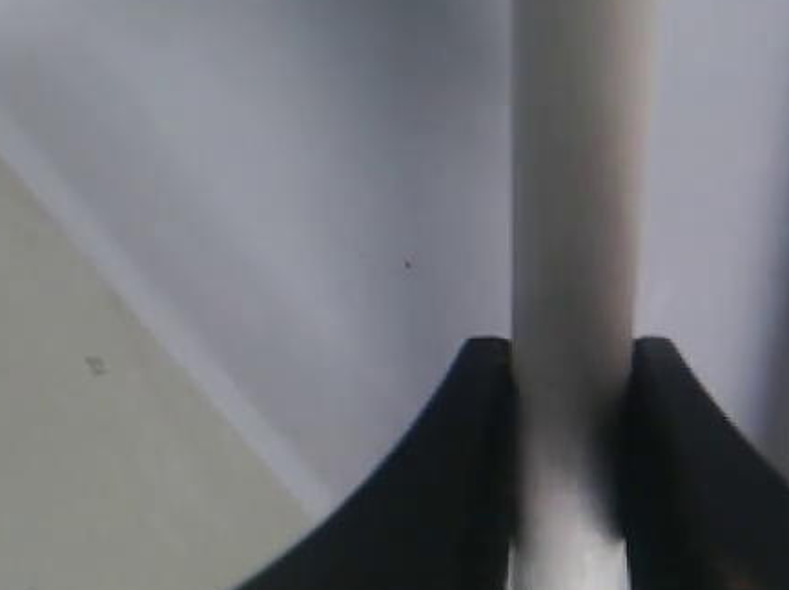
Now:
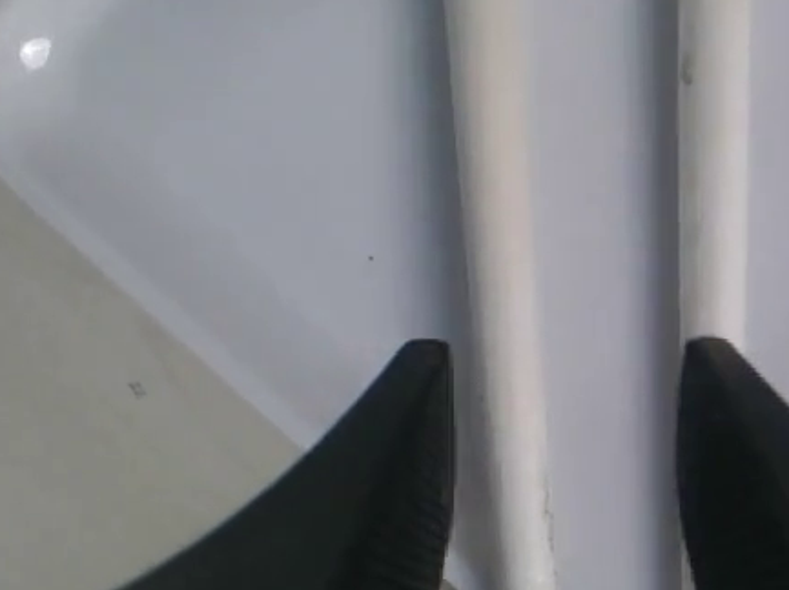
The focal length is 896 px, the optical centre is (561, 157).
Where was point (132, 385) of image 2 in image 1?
[88, 366]
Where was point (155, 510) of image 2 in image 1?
[102, 513]
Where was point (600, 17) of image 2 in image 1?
[780, 9]
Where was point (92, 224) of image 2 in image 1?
[56, 165]
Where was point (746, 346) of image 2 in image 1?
out of view
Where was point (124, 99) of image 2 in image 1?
[114, 11]
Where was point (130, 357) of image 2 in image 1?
[89, 334]
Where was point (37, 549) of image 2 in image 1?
out of view
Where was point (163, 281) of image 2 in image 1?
[139, 250]
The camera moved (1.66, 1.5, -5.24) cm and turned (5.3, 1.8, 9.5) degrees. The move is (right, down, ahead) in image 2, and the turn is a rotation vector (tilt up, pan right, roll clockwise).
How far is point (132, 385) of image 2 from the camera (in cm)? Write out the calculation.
In image 1: (88, 366)
Lens distortion: small
With the camera's turn undone = (88, 366) rotated by (-5.3, -1.8, -9.5) degrees = (86, 542)
Disparity in y = 542 - 385 = 157 px
Pixels from centre = 542 - 157 = 385 px
Depth = (focal length × move down - pixels from centre × move ahead) / disparity = (896 × 1.5 - 385 × (-5.24)) / 157 = (1344 - (-2017.4)) / 157 = 3361.4 / 157 = 21.4 cm
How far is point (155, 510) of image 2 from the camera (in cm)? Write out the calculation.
In image 1: (102, 513)
Lens distortion: small
With the camera's turn undone = (102, 513) rotated by (-5.3, -1.8, -9.5) degrees = (120, 699)
Disparity in y = 699 - 510 = 189 px
Pixels from centre = 699 - 157 = 542 px
Depth = (focal length × move down - pixels from centre × move ahead) / disparity = (896 × 1.5 - 542 × (-5.24)) / 189 = (1344 - (-2840.08)) / 189 = 4184.08 / 189 = 22.1 cm
